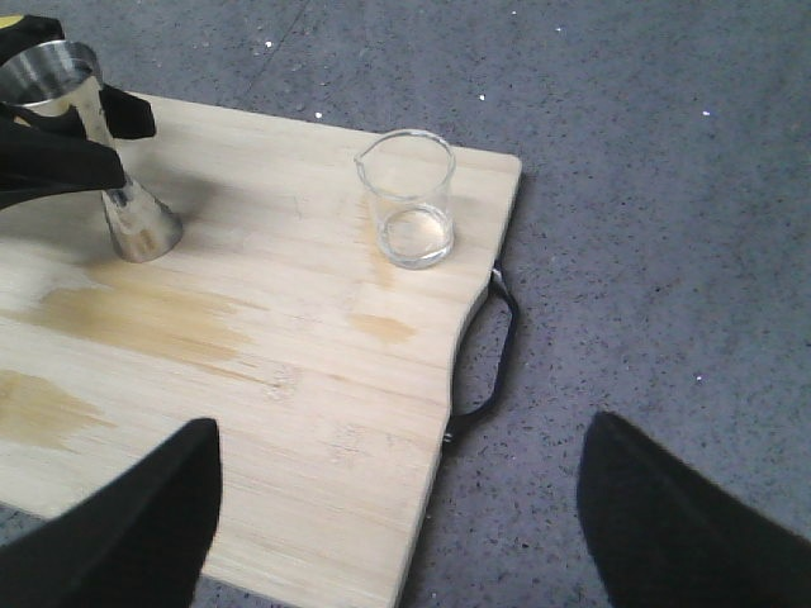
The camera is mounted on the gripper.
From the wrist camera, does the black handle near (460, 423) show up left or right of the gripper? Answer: It's right for the black handle near (460, 423).
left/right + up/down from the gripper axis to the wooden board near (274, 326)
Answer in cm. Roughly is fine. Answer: You'd move 7 centimetres to the left and 6 centimetres down.
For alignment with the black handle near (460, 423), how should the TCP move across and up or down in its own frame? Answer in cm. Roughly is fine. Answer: The sideways and vertical offset from the gripper's axis to the black handle near (460, 423) is 3 centimetres to the right and 9 centimetres down.
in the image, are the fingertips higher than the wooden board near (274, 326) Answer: No.
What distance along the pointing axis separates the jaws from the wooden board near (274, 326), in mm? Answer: Looks like 201 millimetres.
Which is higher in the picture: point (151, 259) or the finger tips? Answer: Point (151, 259) is higher in the picture.
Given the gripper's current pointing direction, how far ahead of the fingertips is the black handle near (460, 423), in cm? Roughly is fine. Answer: 15 centimetres forward.
